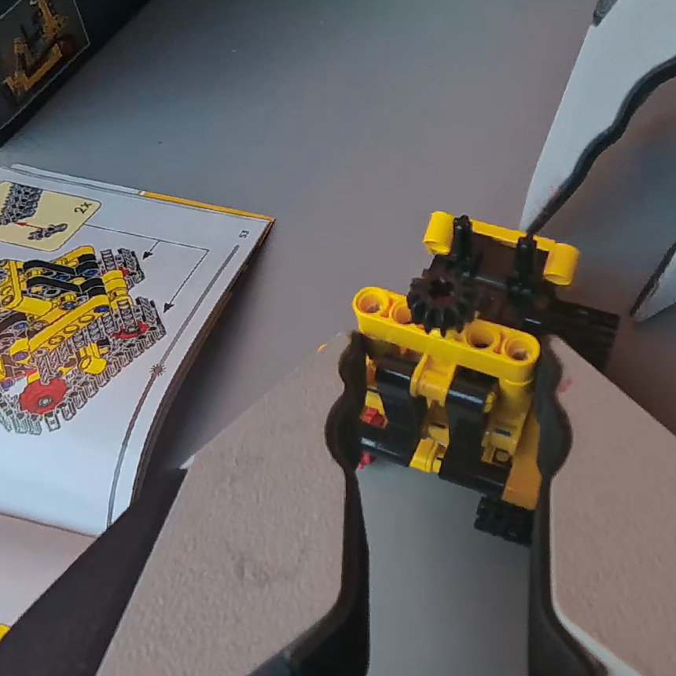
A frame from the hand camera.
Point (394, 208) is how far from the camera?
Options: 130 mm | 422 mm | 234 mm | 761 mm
234 mm

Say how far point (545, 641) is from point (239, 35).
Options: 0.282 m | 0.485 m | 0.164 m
0.282 m

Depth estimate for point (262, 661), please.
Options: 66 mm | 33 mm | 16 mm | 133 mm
66 mm

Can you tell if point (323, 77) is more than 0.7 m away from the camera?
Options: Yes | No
No

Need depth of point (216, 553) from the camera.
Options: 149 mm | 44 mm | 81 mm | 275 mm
81 mm

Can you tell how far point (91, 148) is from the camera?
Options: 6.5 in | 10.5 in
10.5 in

